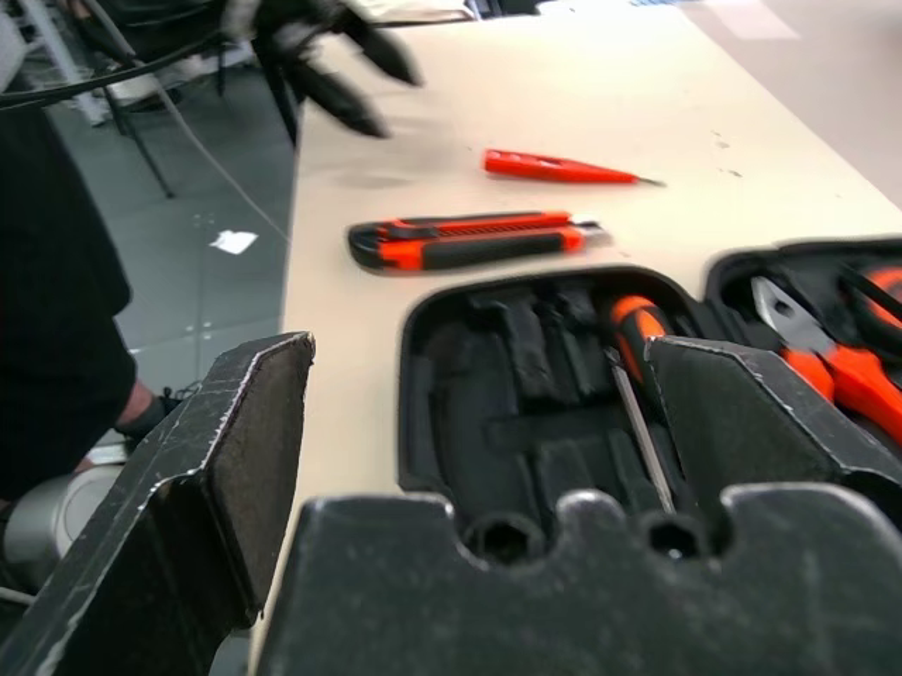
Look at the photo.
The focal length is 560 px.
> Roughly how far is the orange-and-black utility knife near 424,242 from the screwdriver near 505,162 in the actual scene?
10.1 centimeters
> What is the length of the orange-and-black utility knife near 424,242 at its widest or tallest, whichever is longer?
15.1 centimeters
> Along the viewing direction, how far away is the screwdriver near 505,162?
37.9 centimeters
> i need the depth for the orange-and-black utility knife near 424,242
32.1 centimeters
